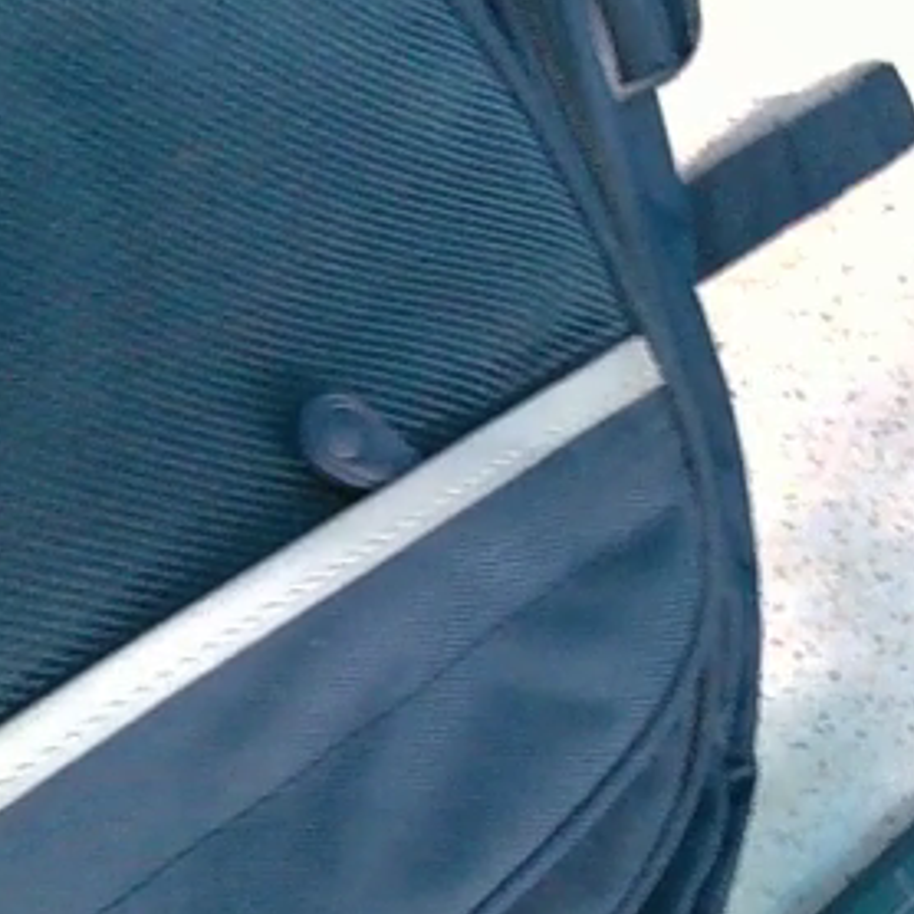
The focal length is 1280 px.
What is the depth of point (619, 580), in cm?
21.7
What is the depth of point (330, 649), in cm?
19.2
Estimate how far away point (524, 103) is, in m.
0.22
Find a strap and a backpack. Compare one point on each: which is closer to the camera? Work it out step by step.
Strap: at (777, 179), depth ~ 32.7 cm
Backpack: at (11, 507), depth ~ 17.7 cm
Comparison: 17.7 < 32.7
Answer: backpack
